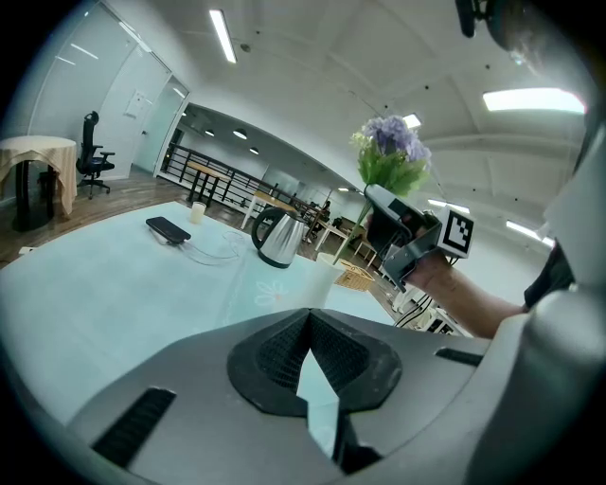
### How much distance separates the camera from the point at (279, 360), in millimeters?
68 mm

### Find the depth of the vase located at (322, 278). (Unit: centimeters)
23.7 cm

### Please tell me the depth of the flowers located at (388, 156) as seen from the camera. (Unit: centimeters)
18.3 cm

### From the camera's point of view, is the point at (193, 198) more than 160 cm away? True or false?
True

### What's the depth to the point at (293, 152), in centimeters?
398.5 cm

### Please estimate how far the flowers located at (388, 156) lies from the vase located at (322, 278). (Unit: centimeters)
22.4 cm

